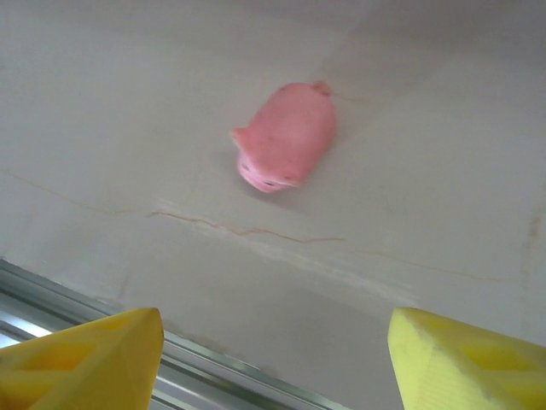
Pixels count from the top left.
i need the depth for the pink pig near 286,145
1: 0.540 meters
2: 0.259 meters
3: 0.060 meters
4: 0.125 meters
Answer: 4
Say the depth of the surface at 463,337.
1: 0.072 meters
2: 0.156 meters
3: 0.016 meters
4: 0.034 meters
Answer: 1
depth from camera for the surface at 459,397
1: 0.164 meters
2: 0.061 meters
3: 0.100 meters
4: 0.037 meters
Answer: 2
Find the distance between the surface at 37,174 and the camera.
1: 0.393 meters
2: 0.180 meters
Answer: 2
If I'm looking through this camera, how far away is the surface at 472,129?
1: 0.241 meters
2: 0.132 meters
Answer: 2
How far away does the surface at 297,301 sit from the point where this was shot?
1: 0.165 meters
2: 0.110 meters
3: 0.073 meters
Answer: 1
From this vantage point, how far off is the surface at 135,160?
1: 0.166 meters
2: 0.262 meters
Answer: 1
